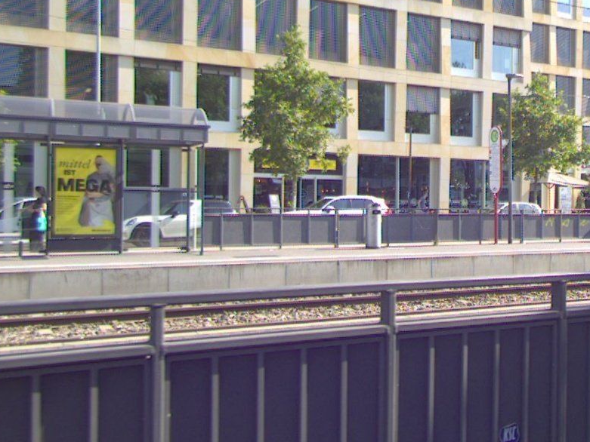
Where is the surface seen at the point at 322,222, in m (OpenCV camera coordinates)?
(0.71, 0.03, 18.53)

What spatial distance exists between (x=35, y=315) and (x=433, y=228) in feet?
38.6

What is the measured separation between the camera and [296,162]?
30476 millimetres

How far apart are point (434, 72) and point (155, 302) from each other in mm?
31921

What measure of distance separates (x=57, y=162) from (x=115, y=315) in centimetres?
709

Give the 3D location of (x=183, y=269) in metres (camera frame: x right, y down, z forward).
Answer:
(-1.77, 0.78, 13.02)

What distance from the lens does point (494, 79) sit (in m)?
41.0

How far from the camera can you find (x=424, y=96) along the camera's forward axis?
39.8 m

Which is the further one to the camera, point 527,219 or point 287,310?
point 527,219

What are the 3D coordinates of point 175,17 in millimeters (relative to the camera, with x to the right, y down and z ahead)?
(-5239, -8929, 35293)

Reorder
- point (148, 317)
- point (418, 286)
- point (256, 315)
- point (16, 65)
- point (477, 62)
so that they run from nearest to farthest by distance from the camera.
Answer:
point (256, 315), point (148, 317), point (418, 286), point (16, 65), point (477, 62)

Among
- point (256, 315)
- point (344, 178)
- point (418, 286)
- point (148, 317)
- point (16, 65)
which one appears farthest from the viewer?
point (344, 178)

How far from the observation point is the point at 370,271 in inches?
559

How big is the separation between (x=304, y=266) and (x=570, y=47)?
49.9 meters

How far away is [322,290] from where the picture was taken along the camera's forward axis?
37.0 feet

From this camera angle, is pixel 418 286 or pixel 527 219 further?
pixel 527 219

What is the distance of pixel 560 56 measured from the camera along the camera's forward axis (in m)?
56.2

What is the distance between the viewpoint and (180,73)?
35.2 metres

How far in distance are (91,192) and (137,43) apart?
19409 mm

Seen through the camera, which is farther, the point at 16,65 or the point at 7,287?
the point at 16,65

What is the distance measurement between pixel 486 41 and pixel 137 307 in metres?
34.7

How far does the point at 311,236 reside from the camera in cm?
1839

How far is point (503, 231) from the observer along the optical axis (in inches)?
800
